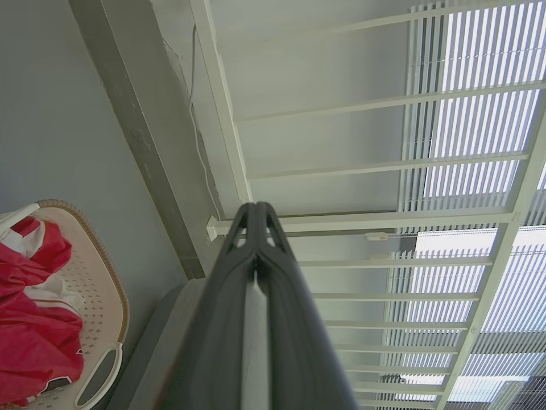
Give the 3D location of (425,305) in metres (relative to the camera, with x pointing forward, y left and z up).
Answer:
(1.193, -0.614, -0.407)

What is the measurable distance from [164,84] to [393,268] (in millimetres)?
1031

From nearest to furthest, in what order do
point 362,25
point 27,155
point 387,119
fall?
1. point 27,155
2. point 362,25
3. point 387,119

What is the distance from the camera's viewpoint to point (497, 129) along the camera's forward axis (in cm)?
79.7

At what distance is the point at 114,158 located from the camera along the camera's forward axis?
0.642 metres

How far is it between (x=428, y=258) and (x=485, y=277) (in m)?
0.189

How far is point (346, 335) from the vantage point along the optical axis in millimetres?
1356

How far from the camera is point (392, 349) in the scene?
4.372 feet

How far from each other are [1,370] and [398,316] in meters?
1.317

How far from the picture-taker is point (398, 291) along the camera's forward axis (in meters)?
1.174

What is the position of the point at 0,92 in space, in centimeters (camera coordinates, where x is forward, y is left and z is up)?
(38.3, 43.6, 18.0)

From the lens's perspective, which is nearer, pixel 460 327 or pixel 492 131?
pixel 492 131

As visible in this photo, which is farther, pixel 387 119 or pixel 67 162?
pixel 387 119

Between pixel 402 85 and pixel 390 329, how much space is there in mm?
1005

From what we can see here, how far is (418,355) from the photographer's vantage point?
135.5 cm

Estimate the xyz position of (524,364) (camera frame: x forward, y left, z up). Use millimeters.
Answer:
(1420, -1222, -778)

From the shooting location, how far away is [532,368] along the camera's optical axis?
4.682 feet

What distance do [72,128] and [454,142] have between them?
97.2 cm

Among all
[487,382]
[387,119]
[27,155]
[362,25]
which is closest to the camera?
[27,155]

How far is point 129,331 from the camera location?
652 mm

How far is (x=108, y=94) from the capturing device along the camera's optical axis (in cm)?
62.2

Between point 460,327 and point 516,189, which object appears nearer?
point 516,189

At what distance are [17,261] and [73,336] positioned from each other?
180 millimetres
